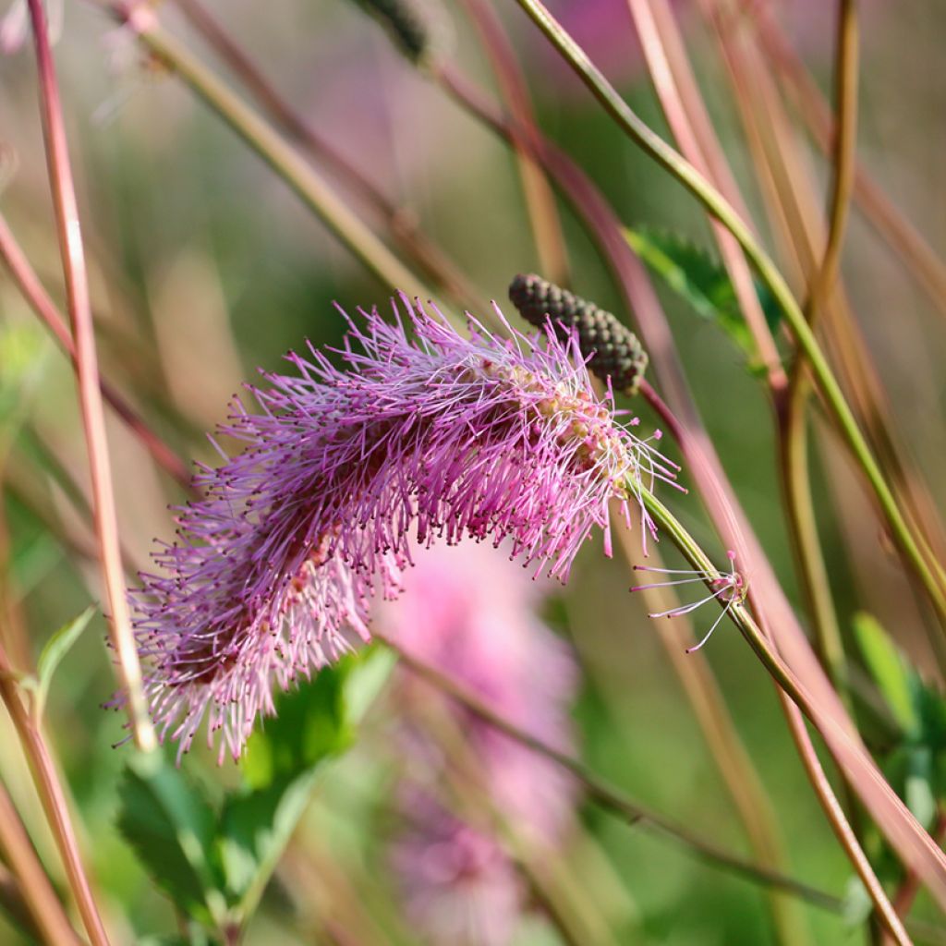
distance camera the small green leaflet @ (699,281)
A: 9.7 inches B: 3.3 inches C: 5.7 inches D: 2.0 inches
A
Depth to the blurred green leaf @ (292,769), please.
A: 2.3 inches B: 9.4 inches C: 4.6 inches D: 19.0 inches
B
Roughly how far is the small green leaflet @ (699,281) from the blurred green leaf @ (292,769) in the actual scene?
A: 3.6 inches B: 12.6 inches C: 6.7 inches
A
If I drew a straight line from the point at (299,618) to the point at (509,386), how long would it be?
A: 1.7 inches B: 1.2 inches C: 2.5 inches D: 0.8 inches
A
